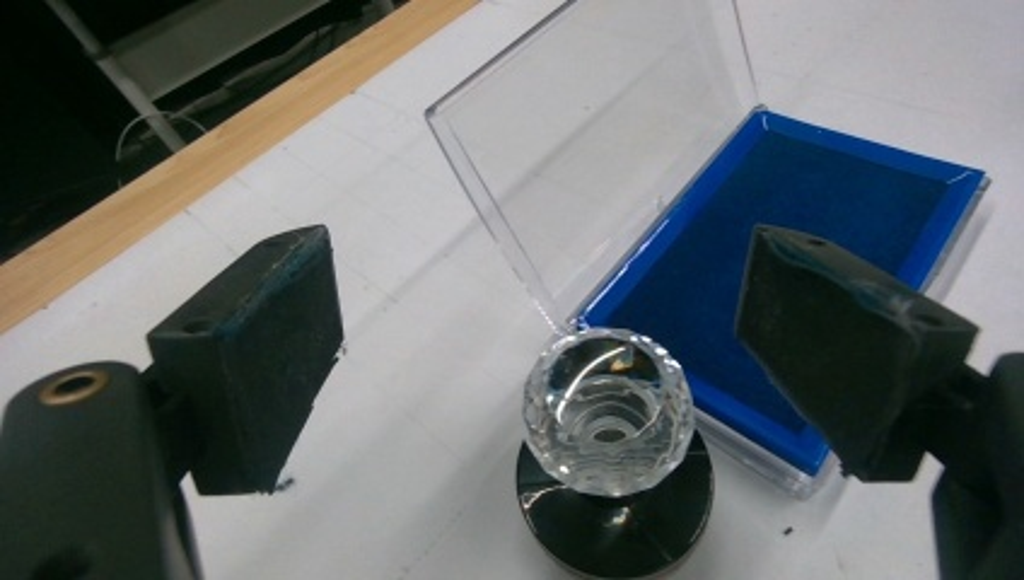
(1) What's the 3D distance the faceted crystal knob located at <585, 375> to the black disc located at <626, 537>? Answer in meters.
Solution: 0.050 m
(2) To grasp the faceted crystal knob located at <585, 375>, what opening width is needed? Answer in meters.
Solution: 0.033 m or so.
